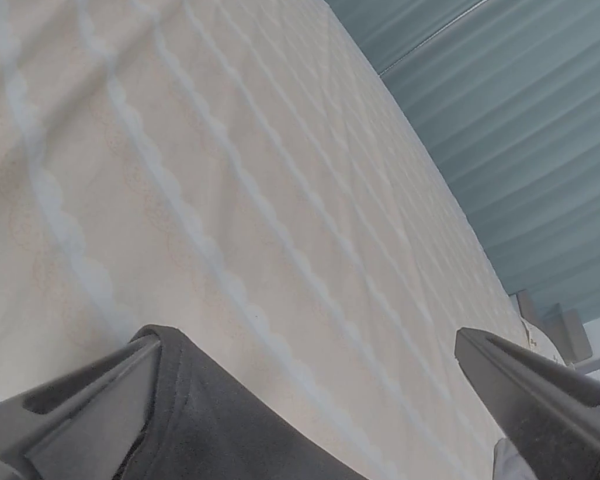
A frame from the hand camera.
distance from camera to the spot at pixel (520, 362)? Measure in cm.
6.6 cm.

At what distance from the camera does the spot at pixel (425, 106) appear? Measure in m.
1.185 m.

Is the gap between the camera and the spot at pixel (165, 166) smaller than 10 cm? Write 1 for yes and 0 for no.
0

